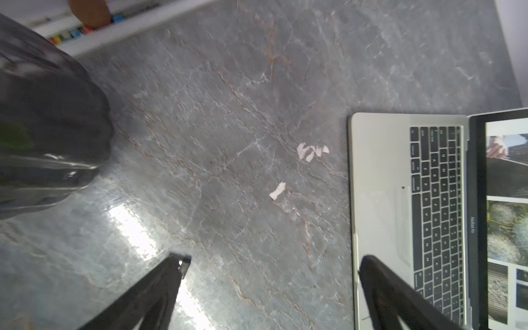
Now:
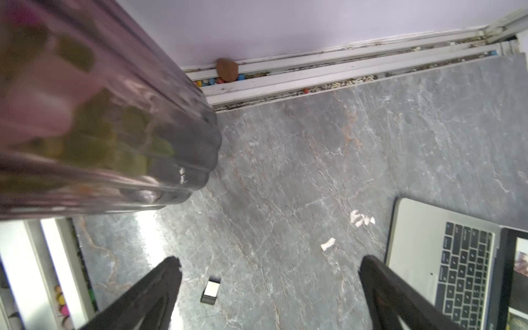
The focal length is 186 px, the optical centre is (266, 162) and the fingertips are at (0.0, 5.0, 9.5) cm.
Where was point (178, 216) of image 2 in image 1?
[61, 214]
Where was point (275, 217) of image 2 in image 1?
[200, 180]
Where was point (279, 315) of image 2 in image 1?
[239, 284]
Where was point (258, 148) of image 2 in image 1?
[149, 99]
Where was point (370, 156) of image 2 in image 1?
[305, 74]
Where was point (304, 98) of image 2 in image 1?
[196, 16]
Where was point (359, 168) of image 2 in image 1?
[295, 93]
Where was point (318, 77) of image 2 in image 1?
out of view
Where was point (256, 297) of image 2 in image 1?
[203, 275]
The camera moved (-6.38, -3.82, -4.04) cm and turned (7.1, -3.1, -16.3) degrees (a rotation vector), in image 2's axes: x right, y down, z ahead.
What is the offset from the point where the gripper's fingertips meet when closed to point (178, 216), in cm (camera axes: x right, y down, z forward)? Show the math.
In image 1: (61, 214)
Lens distortion: small
With the camera's turn undone = (61, 214) rotated by (-7.1, 3.1, 16.3) degrees = (69, 178)
Shift in x = 69 - 178 = -109 px
Pixels from centre = 69 - 266 = -197 px
Depth = (focal length × move right - pixels from centre × move ahead) / shift = (186 × (-6.38) - (-197) × (-4.04)) / (-109) = (-1186.68 - 795.88) / (-109) = -1982.56 / (-109) = 18.2 cm
Right of the camera ≈ -8.7 cm
Down from the camera ≈ 4.9 cm
Offset = (right, down, depth) - fingertips = (-8.7, 4.9, 18.2) - (0.0, 5.0, 9.5) = (-8.7, -0.1, 8.7) cm
Would closing now pinch that exact spot? no
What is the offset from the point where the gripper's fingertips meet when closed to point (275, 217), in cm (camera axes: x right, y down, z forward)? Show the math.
In image 1: (200, 180)
Lens distortion: small
With the camera's turn undone = (200, 180) rotated by (-7.1, 3.1, 16.3) degrees = (205, 185)
Shift in x = 205 - 275 = -70 px
Pixels from centre = 205 - 266 = -61 px
Depth = (focal length × move right - pixels from centre × move ahead) / shift = (186 × (-6.38) - (-61) × (-4.04)) / (-70) = (-1186.68 - 246.44) / (-70) = -1433.12 / (-70) = 20.5 cm
Right of the camera ≈ 1.0 cm
Down from the camera ≈ 5.7 cm
Offset = (right, down, depth) - fingertips = (1.0, 5.7, 20.5) - (0.0, 5.0, 9.5) = (1.0, 0.7, 11.0) cm
Would closing now pinch that exact spot? no
